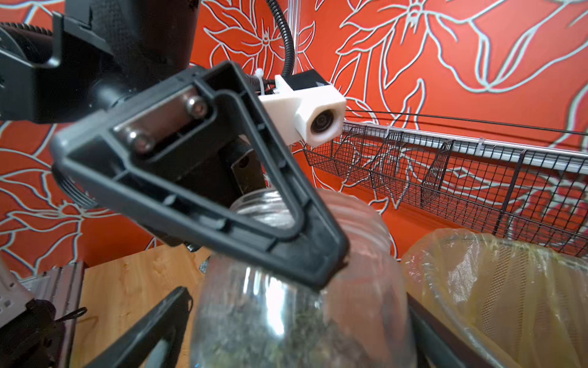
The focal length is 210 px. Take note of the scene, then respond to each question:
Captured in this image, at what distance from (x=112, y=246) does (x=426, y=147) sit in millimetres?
947

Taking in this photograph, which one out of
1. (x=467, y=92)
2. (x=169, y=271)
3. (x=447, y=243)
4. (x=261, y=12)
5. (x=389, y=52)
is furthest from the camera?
(x=261, y=12)

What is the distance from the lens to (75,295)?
505 millimetres

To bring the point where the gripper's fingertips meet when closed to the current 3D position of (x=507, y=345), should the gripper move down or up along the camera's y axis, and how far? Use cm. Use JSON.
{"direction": "down", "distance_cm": 18.6}

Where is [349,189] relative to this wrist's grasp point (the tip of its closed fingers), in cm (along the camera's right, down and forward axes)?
(21.8, -1.7, 63.7)

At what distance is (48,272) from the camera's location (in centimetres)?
56.1

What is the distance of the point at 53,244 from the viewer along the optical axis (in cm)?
56.0

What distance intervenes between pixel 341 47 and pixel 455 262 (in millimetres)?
627

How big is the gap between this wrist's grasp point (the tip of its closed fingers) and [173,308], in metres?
0.048

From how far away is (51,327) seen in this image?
0.409 m

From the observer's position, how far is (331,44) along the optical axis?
2.265 ft

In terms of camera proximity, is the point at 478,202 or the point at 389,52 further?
the point at 389,52

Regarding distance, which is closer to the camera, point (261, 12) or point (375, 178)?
point (375, 178)

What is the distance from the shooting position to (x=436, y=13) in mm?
458

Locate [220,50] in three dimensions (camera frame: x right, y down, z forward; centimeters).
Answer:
(-22.3, -39.7, 67.9)

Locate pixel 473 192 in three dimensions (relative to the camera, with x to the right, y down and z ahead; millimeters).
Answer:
(417, 27, 460)

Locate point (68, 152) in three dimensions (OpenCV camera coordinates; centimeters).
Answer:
(-7.0, -0.8, 6.5)

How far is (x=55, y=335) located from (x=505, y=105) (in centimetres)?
98.6

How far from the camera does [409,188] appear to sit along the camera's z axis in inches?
22.27

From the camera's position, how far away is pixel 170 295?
8.3cm

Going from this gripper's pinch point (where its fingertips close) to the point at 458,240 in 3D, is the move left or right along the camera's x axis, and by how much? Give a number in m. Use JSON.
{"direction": "right", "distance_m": 0.255}

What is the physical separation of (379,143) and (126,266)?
0.810 metres

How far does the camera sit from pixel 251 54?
748 millimetres

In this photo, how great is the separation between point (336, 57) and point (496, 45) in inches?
15.75

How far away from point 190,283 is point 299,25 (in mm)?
902

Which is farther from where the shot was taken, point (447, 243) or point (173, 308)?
point (447, 243)

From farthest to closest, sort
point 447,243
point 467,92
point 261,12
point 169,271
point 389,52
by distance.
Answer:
point 261,12 > point 169,271 > point 389,52 > point 467,92 > point 447,243
